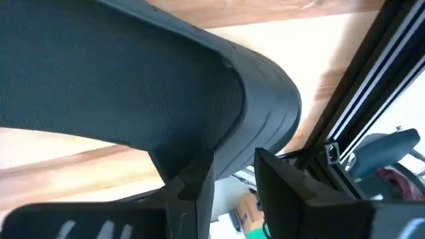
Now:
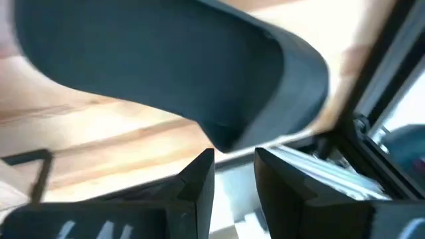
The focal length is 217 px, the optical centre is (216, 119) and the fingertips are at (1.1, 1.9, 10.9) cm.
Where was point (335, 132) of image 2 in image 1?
[306, 153]
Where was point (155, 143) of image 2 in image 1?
[92, 168]
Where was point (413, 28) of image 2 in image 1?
[392, 54]
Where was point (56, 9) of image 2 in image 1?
out of view
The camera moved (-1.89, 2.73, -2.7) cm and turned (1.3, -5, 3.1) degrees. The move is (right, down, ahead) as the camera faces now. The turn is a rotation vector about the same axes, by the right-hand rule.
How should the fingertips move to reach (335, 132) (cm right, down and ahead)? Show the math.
Match in image 1: (306, 153)
Lens distortion: small
Without the rotation = (306, 153) rotated by (-1.3, 5, -3.1) degrees = (331, 154)
Parallax in y = 154 - 132 = 22 px
Pixels from centre = 154 - 119 = 35 px
Depth = (focal length × move down - pixels from centre × move ahead) / parallax = (217 × 2.73 - 35 × (-2.7)) / 22 = (592.41 - (-94.5)) / 22 = 686.91 / 22 = 31.2 cm
Right of the camera = (x - centre x) × depth / focal length = (335 - 216) × 31.2 / 217 = 17.1 cm
Down from the camera = (y - centre y) × depth / focal length = (132 - 119) × 31.2 / 217 = 1.9 cm
Offset = (right, down, depth) - fingertips = (17.1, 1.9, 31.2) - (1.1, 1.9, 10.9) = (16.0, 0.0, 20.3) cm
Between the fingers? no
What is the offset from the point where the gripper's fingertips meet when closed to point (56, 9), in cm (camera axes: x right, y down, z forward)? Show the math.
Match in image 1: out of view, so can't triangulate
Depth ≈ 11.4 cm
Right of the camera ≈ -8.6 cm
Down from the camera ≈ -5.9 cm
Offset = (right, down, depth) - fingertips = (-8.6, -5.9, 11.4) - (1.1, 1.9, 10.9) = (-9.7, -7.8, 0.5) cm
Between the fingers? no
